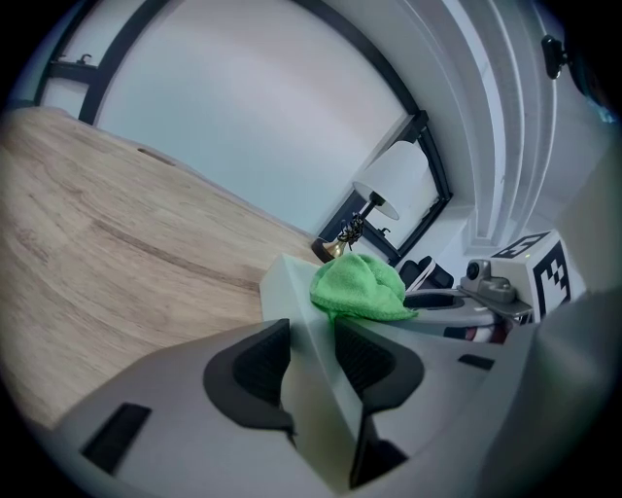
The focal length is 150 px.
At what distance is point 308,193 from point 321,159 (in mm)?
201

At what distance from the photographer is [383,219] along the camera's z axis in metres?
1.063

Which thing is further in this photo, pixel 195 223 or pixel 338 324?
pixel 195 223

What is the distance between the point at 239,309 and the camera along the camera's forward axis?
130 mm

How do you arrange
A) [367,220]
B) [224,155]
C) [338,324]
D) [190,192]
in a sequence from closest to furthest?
[338,324] < [190,192] < [224,155] < [367,220]

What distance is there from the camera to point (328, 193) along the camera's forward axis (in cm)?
84.5

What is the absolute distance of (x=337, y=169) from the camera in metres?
0.776

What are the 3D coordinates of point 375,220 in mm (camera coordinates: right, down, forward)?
(497, -220, 1044)

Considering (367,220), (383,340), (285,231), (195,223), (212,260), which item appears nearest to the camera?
(383,340)

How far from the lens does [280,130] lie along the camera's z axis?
58.0cm

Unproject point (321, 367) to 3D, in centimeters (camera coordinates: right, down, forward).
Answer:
(0.7, 7.5, 7.8)

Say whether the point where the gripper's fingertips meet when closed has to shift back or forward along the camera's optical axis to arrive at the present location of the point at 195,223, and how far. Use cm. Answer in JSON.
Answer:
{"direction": "forward", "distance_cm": 6.7}

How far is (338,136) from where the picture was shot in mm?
665

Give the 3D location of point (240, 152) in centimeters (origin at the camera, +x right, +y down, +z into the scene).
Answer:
(-32.9, -46.1, 58.3)

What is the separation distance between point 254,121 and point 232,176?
0.284m

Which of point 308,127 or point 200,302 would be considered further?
point 308,127

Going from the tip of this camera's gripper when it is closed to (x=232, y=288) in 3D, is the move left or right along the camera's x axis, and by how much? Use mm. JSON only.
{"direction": "left", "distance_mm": 91}

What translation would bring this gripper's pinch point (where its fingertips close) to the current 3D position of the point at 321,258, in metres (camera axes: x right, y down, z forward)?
(0.021, -0.030, 0.270)

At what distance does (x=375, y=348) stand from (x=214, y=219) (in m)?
0.264

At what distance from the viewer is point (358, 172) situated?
32.22 inches

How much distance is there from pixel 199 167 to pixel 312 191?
0.604 metres

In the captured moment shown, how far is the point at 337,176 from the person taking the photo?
2.623ft

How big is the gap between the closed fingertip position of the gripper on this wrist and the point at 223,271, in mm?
118

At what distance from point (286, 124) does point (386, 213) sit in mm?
621

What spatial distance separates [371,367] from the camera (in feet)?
0.197

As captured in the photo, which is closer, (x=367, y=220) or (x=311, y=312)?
(x=311, y=312)

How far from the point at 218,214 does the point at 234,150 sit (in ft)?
1.834
